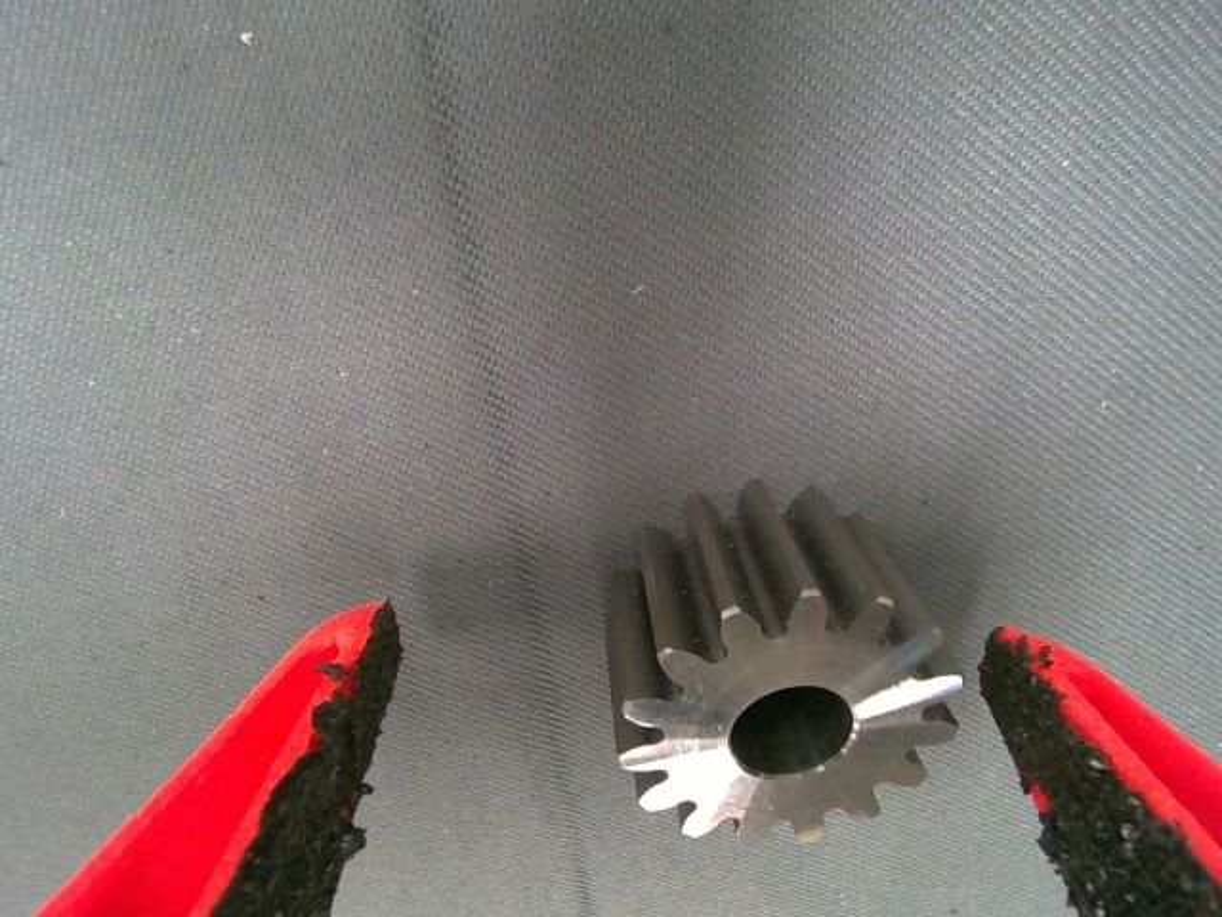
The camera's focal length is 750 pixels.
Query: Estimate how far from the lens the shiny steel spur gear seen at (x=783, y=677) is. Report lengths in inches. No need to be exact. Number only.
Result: 3
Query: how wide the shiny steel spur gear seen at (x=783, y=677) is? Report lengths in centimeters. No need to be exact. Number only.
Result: 4
